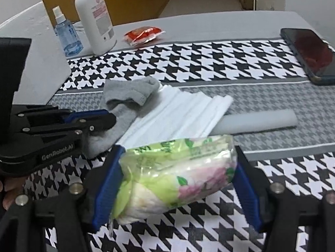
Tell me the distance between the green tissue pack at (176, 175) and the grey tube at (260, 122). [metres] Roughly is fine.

0.13 m

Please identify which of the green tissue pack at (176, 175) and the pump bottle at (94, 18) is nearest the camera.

the green tissue pack

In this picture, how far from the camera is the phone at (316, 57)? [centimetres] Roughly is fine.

26 cm

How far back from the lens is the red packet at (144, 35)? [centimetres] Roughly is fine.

38 cm

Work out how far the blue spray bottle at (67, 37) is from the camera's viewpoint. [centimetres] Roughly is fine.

41 cm

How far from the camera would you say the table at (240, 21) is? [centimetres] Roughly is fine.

41 cm

